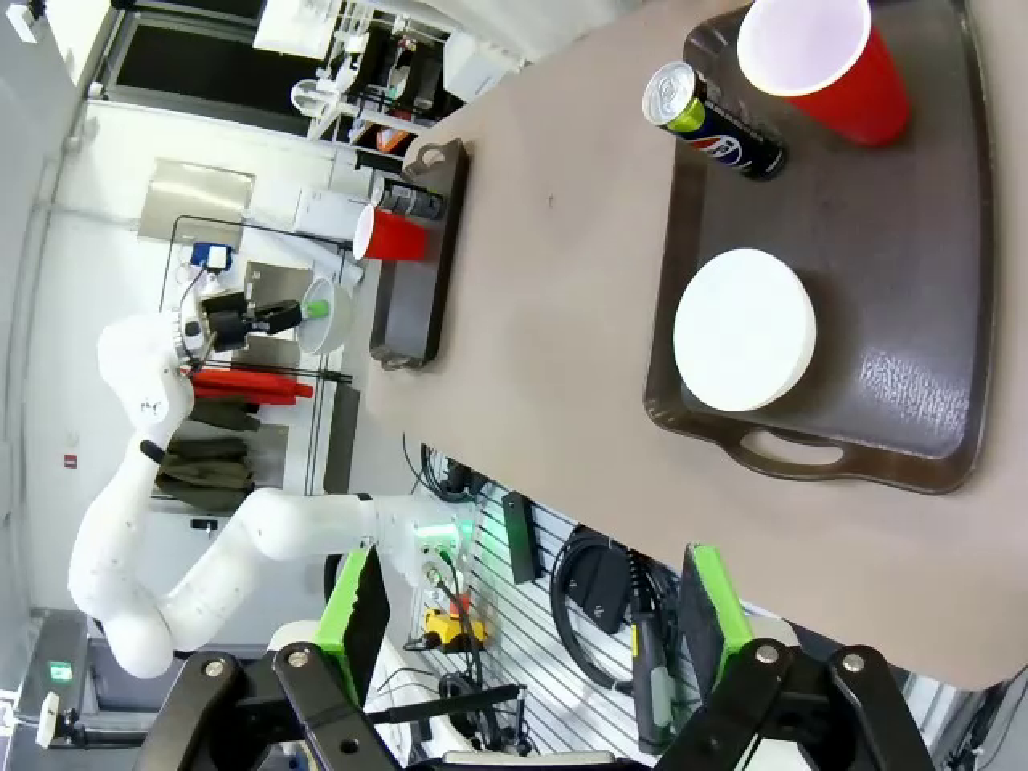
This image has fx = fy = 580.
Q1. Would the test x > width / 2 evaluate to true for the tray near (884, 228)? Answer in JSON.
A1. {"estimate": "yes"}

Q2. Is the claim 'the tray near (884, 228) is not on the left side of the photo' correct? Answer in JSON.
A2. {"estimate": "yes"}

